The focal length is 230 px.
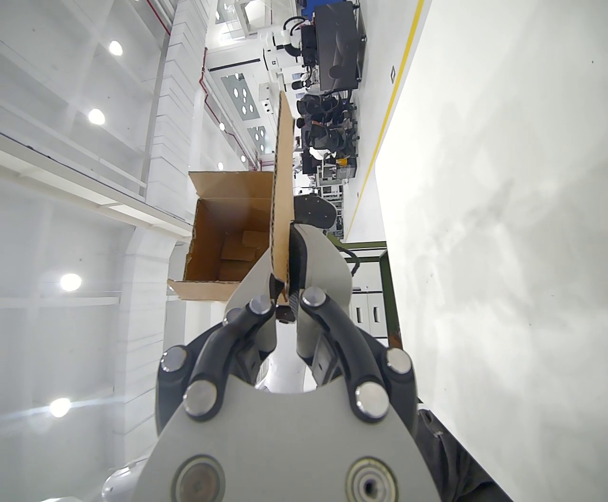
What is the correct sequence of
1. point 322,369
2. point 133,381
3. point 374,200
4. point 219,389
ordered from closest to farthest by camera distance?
point 219,389 < point 322,369 < point 374,200 < point 133,381

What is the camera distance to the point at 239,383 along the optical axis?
6.2 centimetres

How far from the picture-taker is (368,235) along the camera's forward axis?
3502mm

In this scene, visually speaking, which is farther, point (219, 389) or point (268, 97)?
point (268, 97)

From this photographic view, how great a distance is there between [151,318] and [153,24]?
253.92 inches

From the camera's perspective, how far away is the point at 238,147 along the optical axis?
7382mm

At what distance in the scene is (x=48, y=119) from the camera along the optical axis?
10.117 ft

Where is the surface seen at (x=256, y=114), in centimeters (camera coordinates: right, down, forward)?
(-109.8, -402.1, 699.0)

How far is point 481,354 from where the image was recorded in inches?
9.95

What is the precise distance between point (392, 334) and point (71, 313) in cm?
444.2

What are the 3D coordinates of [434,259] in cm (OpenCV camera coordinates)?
(23.3, 2.7, 35.8)

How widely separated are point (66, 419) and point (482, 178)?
4945 millimetres

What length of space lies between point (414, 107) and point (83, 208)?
497.2cm

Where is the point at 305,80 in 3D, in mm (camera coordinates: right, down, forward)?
(257, -3063, 4147)

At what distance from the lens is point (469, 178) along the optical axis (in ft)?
0.829

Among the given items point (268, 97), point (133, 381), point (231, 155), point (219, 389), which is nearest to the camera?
point (219, 389)

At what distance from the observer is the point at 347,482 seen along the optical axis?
0.043 metres

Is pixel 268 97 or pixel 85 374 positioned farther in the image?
pixel 268 97

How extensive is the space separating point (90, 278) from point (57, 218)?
1066 millimetres

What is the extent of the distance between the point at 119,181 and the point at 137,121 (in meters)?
1.448

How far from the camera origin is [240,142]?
288.21 inches

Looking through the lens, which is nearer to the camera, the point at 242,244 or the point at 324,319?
the point at 324,319

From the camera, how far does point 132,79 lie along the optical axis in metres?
4.352
